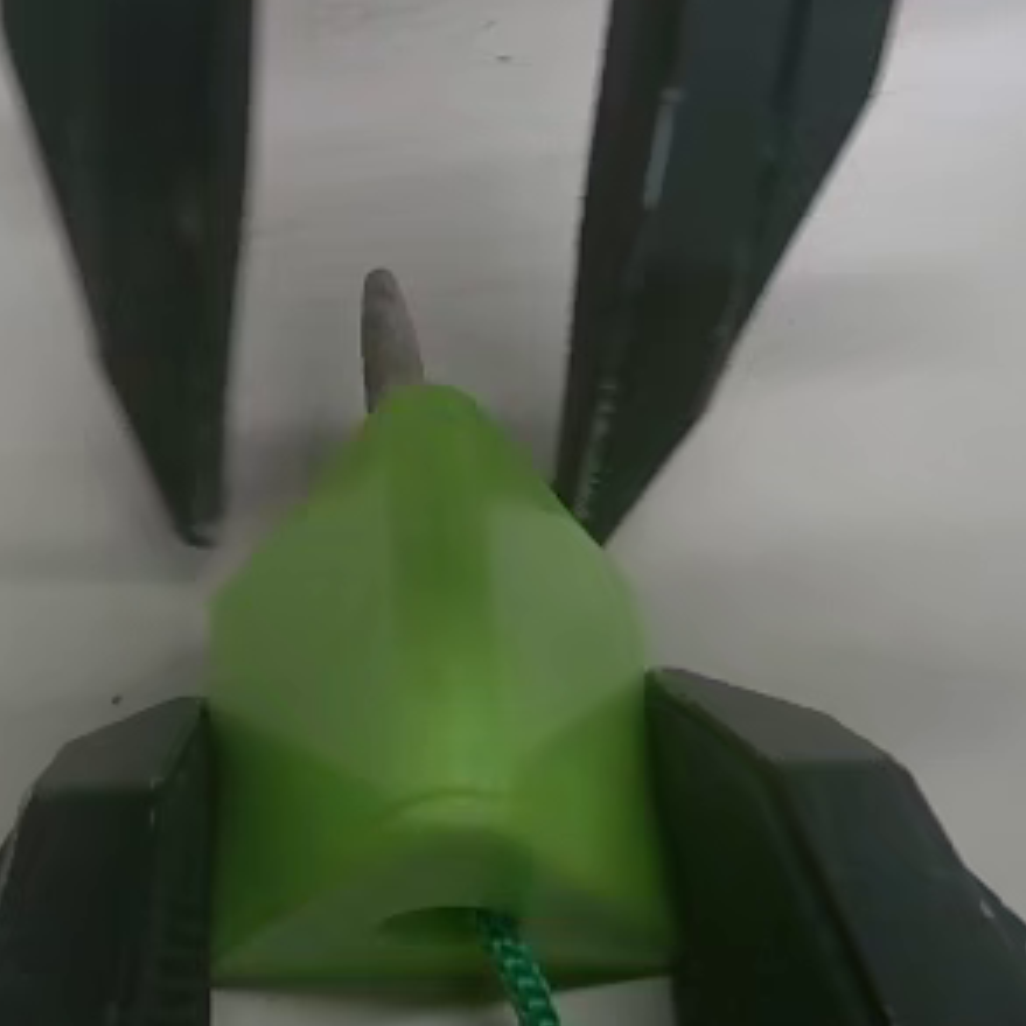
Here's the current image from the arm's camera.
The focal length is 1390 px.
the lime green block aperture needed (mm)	29
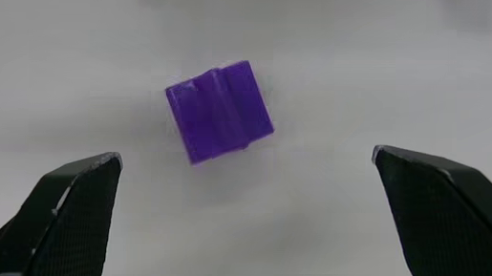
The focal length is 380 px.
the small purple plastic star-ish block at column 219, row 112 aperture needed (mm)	31
